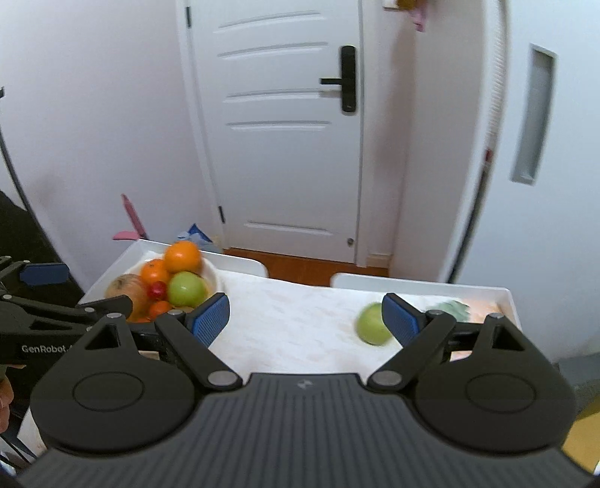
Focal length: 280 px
The spot at pixel 408,127: more than 600 mm from the lens or not? Yes or no?
=> Yes
Give the depth of the spot at pixel 271,167 relative to the camera. In mm, please. Number only.
=> 1299
Depth estimate for the spot at pixel 448,238, please. In mm, please. Number only.
=> 415
Let me check the distance from the spot at pixel 448,238 to the spot at pixel 408,127. In mm, please. Number only.
=> 770
Which would the camera see as farther away: the spot at pixel 140,251 or the spot at pixel 78,230?
=> spot at pixel 78,230
So is the spot at pixel 476,308 further from the camera than 700 mm, would you say? Yes or no?
=> No
What's the depth of the spot at pixel 252,168 in this frame, in mm? Number only.
=> 1329
